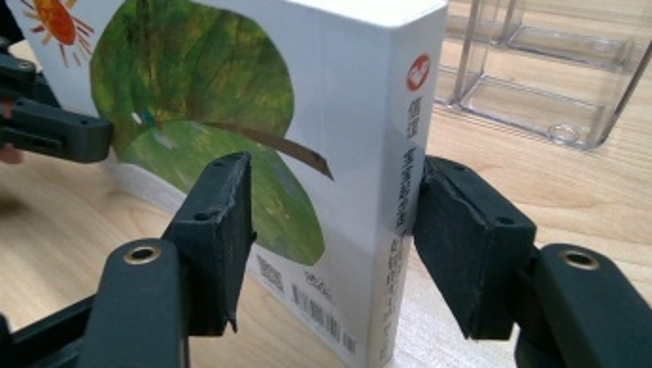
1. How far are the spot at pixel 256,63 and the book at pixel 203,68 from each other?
2.3 centimetres.
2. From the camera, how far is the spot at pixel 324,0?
7.2 centimetres.
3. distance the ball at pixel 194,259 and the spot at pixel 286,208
This image doesn't seem to have a ball in it.
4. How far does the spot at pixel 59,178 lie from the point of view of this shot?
24.1 centimetres.
